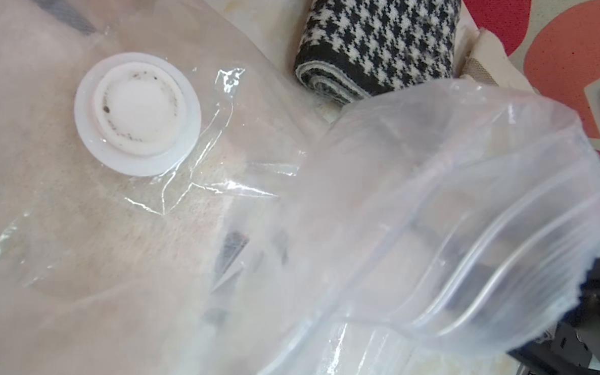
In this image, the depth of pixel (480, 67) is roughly 0.468 m.
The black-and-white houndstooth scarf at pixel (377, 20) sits 0.351 m from the camera.
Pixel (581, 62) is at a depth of 0.543 m.
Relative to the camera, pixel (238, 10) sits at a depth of 0.311 m.
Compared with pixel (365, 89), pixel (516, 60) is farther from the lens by 0.268 m.
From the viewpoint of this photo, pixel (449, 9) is 0.416 m away.
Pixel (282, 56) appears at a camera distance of 0.330 m.
